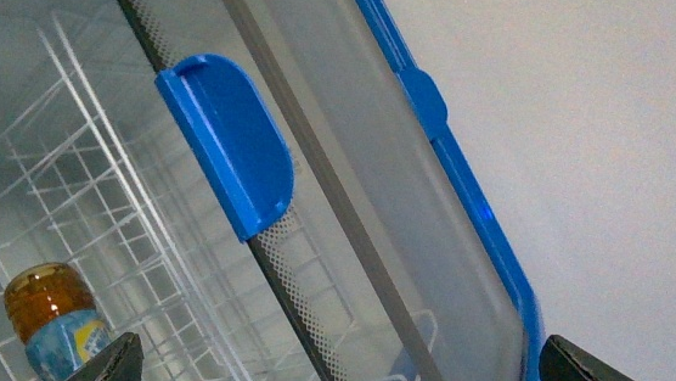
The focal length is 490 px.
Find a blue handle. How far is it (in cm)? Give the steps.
Pixel: (230, 146)
Endpoints: (190, 56), (278, 220)
Span in pixels = √((278 − 190)² + (220 − 56)²) = 186 px
True span ≈ 7.6 cm
Distance = focal length × true span ÷ span in pixels = 490 × 7.6 ÷ 186 = 20.0 cm
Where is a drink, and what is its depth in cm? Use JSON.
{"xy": [58, 342], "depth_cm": 36.5}
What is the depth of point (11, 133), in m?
0.46
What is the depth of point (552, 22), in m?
0.49
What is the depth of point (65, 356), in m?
0.36
